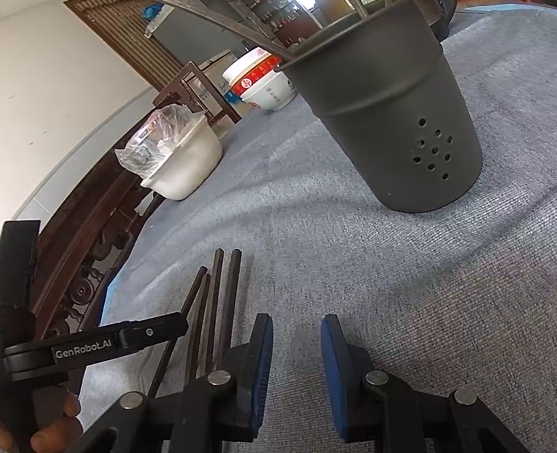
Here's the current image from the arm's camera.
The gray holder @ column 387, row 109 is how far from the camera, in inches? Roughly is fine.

4

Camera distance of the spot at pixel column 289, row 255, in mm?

202

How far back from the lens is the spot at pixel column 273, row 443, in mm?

111

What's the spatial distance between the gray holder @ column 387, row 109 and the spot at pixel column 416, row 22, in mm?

42

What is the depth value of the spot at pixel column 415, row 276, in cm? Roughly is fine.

12

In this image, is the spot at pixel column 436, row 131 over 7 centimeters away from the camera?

Yes

